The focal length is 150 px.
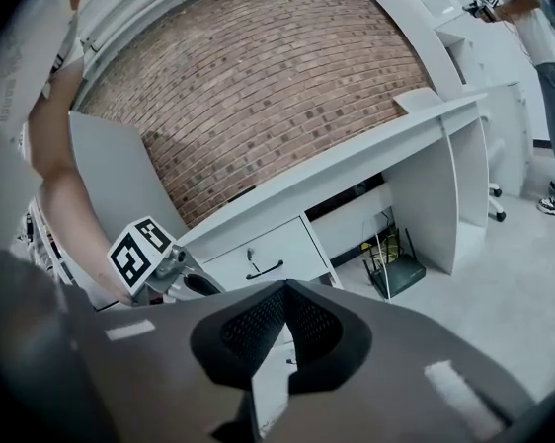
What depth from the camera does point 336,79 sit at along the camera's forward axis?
0.629 m

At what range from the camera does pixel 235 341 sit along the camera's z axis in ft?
0.199

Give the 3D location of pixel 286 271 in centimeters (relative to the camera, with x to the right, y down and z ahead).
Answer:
(2.5, 13.8, 39.8)

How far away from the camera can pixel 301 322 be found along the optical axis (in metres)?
0.084

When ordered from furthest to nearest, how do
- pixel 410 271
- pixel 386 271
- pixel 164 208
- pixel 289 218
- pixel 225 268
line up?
1. pixel 164 208
2. pixel 386 271
3. pixel 410 271
4. pixel 225 268
5. pixel 289 218

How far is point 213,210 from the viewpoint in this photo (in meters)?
0.913

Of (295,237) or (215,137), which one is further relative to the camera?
(215,137)

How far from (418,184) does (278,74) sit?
0.937 metres

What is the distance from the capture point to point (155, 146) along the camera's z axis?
2.525ft

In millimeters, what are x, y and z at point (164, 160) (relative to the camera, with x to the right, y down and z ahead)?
(-742, -382, 802)

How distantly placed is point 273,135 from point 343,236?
2.442 feet

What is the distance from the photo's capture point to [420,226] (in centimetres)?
54.6

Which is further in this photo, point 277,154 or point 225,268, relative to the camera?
point 277,154

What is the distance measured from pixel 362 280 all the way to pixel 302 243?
2.174ft

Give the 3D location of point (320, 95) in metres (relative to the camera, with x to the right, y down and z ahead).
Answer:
(0.241, -0.734, 0.672)

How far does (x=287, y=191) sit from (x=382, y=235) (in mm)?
927

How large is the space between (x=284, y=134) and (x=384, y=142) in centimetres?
60.7

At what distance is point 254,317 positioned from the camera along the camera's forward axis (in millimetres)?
74

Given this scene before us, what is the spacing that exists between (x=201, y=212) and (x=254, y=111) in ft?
2.276

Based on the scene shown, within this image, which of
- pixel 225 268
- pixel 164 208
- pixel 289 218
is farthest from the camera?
pixel 164 208

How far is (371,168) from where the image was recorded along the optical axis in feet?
1.002

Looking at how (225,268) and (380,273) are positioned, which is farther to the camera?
(380,273)

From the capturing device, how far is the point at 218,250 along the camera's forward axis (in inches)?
14.83
